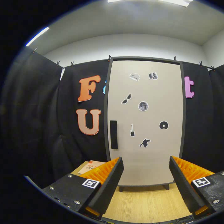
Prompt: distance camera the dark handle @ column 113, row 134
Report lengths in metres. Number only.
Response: 0.431

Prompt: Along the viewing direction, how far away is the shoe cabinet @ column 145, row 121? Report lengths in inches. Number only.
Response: 16.8

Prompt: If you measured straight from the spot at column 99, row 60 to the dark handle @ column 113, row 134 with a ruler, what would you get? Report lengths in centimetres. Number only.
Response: 117.0

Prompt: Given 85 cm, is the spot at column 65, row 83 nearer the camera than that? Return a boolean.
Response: false

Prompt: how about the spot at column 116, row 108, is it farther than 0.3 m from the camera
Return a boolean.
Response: true

